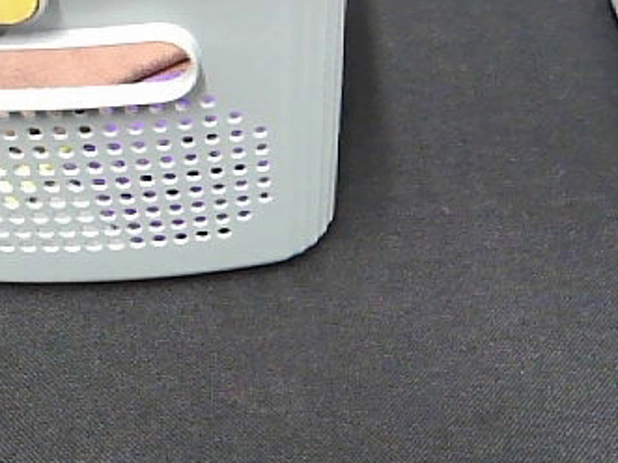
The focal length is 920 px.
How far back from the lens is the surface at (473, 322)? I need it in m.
~0.437 meters
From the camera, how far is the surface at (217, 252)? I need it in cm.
~44.2 centimeters
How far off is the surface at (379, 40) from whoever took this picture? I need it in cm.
~58.4 centimeters
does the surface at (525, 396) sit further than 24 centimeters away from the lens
yes
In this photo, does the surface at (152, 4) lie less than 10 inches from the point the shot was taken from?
no
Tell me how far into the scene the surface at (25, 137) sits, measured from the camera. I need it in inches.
~14.7 inches
